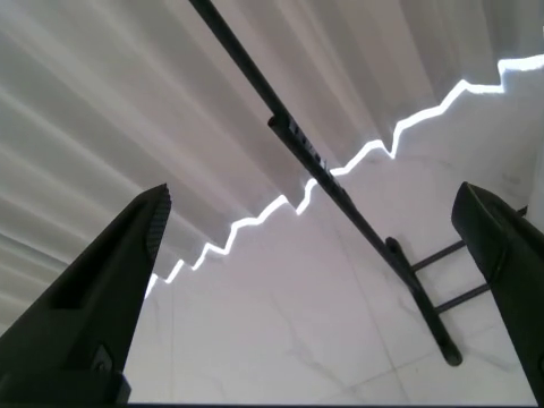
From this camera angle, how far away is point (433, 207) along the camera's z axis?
3.868ft

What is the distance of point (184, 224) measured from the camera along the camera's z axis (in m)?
1.50

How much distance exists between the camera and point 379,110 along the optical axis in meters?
1.33

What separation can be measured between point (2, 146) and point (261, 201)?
0.87 meters

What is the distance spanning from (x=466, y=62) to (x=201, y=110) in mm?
962

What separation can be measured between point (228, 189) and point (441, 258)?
796mm

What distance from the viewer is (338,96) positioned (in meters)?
1.29

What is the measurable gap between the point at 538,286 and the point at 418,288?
0.95m

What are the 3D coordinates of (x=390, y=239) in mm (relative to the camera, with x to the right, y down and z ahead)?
(379, 114, 1174)

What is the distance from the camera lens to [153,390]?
138.0cm

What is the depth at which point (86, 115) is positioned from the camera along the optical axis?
1.08 metres

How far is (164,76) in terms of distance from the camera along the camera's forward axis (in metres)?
1.07

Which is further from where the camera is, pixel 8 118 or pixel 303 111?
pixel 303 111

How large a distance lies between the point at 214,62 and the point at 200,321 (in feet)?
3.11

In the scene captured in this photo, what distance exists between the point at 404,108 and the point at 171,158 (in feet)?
2.85

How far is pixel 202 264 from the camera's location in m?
1.62

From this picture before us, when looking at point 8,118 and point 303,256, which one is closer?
point 8,118

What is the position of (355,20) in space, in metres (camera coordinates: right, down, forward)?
(0.258, -0.566, 1.132)

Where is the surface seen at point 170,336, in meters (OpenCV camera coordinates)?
(-0.406, 0.530, 1.486)

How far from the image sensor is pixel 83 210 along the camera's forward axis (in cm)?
130.1
